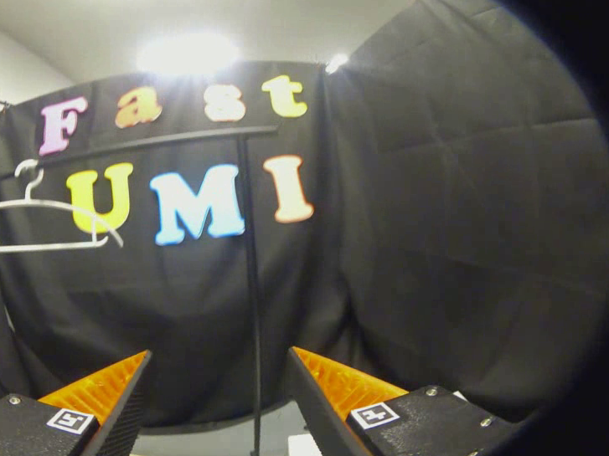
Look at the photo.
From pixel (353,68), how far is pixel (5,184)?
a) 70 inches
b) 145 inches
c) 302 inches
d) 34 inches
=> a) 70 inches
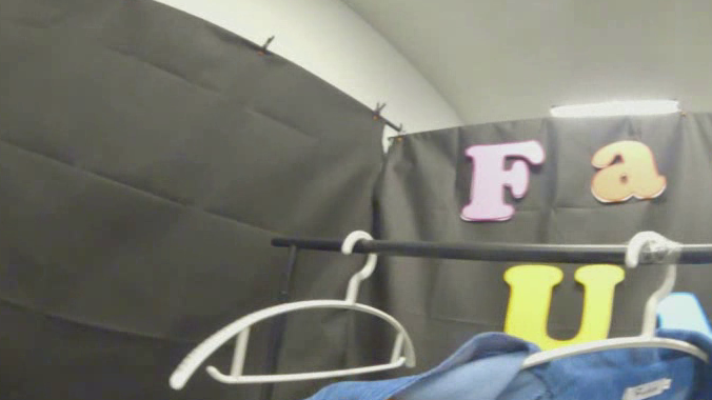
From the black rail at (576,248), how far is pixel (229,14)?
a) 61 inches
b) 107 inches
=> a) 61 inches
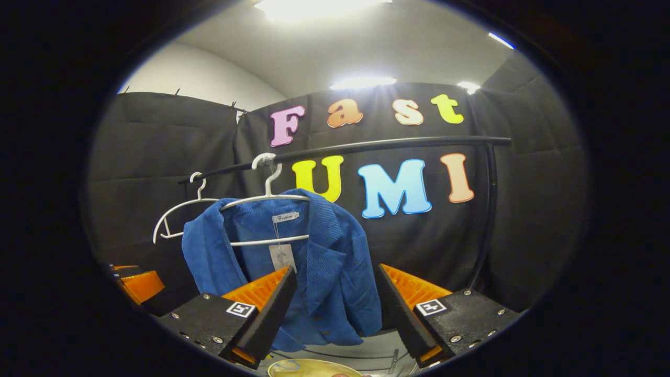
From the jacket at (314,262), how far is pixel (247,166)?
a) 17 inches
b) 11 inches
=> b) 11 inches
